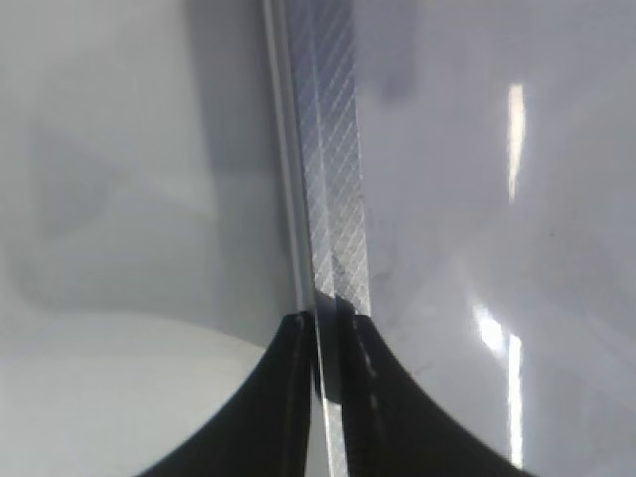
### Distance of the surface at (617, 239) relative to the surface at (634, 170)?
26 mm

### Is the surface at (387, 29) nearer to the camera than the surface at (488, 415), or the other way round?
the surface at (387, 29)

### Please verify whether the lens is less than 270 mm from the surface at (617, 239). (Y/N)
Y

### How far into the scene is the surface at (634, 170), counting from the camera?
173 mm

